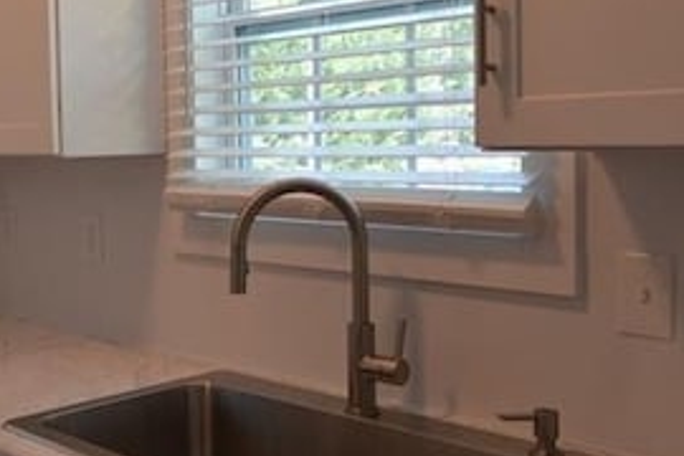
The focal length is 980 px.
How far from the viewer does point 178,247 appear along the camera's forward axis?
214 centimetres

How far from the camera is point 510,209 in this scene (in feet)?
5.29

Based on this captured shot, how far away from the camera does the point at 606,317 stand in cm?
157

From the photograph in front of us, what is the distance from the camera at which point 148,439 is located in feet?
6.08

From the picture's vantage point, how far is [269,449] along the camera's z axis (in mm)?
1849

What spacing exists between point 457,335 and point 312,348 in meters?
0.31

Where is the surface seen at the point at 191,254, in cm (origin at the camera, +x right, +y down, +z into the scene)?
(-33, 6, 211)

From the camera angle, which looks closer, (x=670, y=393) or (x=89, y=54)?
(x=670, y=393)

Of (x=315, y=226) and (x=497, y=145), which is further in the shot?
(x=315, y=226)

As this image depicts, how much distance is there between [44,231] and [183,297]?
0.57 meters

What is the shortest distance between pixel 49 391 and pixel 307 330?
1.68 ft

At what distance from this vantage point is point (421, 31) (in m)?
1.73

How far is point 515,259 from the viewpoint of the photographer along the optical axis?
64.7 inches

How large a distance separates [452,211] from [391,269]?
0.60 feet

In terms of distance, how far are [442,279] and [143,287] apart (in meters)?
0.81

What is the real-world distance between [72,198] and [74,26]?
1.95 ft

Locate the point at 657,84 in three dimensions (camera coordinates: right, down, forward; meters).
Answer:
(0.34, -0.16, 1.16)

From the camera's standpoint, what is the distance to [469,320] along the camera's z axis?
1.71 metres

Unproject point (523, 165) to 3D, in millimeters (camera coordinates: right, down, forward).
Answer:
(280, -101, 1629)

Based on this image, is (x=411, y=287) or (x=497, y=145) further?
(x=411, y=287)

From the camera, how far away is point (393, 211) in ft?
5.69
